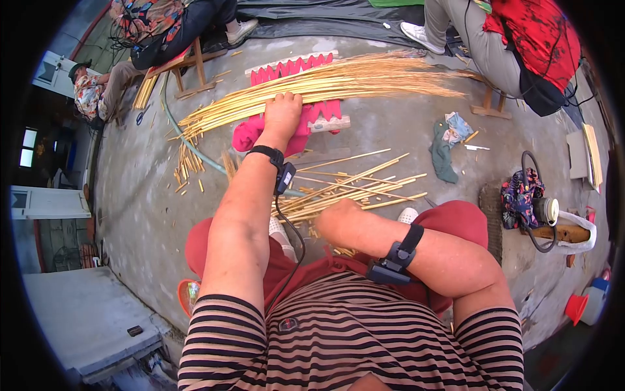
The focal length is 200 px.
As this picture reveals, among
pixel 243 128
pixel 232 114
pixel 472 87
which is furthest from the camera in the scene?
pixel 472 87

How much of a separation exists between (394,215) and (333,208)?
0.44 meters

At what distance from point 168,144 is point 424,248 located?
4.167 feet

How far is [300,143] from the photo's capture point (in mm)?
476

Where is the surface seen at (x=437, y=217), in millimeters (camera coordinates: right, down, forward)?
(214, 40, 309)

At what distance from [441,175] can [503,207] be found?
28.3cm

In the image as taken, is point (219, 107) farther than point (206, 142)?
No

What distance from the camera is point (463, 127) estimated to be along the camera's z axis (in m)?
0.61

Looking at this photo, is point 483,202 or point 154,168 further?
point 154,168

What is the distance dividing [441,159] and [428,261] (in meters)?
0.56

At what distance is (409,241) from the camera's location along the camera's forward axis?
0.804 feet

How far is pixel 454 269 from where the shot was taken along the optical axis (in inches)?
8.34

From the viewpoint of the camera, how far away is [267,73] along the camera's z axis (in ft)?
1.62

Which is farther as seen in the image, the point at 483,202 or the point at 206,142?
the point at 206,142

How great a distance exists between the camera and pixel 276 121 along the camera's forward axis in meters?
0.38

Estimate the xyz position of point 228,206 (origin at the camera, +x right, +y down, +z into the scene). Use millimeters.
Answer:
(-127, 16, 266)

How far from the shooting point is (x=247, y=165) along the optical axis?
12.60 inches

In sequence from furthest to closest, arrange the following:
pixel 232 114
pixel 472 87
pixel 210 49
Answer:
pixel 210 49
pixel 472 87
pixel 232 114

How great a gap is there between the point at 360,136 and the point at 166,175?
3.349 feet

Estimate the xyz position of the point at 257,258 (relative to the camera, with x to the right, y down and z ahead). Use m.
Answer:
(-0.079, 0.083, 0.247)

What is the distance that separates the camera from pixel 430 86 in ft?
1.23

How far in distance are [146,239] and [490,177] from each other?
6.312ft

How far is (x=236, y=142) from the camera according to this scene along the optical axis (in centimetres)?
45.4
